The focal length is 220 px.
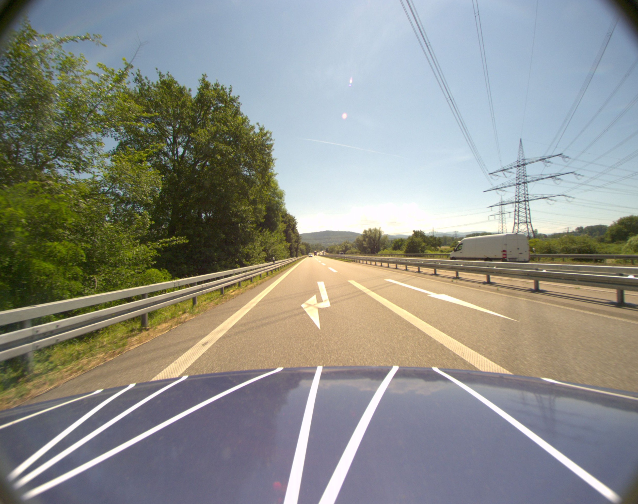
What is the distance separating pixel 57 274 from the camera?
448cm

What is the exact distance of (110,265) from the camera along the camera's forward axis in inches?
282

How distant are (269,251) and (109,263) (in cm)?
2360

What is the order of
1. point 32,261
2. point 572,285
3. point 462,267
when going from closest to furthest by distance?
point 32,261, point 572,285, point 462,267

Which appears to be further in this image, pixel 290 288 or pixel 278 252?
pixel 278 252

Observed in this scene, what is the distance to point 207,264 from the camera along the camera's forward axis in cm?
1491

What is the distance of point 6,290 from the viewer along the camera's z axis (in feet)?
13.7

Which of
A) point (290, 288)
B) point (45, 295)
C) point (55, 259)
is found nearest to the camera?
point (55, 259)

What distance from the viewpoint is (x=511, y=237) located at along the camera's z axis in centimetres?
1594

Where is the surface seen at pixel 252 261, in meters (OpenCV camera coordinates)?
(-6.22, 0.69, 20.56)

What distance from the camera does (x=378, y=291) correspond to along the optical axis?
29.5ft

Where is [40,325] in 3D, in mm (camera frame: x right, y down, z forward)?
(-3937, 1003, 3151)

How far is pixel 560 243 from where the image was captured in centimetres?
1417

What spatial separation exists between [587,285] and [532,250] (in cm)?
1068

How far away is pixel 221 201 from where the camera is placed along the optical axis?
15.4 m

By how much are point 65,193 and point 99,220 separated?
6.93ft

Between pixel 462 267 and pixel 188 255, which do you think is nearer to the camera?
pixel 462 267

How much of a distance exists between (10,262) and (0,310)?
2.34 feet

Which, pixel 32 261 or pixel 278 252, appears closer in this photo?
pixel 32 261

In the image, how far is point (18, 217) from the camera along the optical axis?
11.3 feet

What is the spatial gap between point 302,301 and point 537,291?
7894mm

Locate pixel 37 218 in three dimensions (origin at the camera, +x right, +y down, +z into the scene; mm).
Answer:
(-4588, -577, 3634)

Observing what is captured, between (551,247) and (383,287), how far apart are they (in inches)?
491
